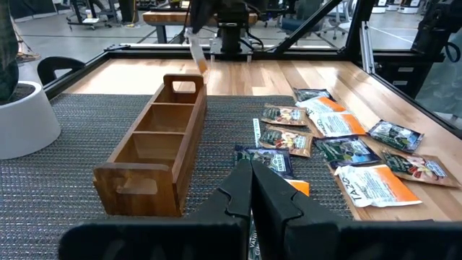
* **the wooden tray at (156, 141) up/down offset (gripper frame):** down by 5.4 centimeters
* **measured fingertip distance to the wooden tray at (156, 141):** 21.0 centimeters
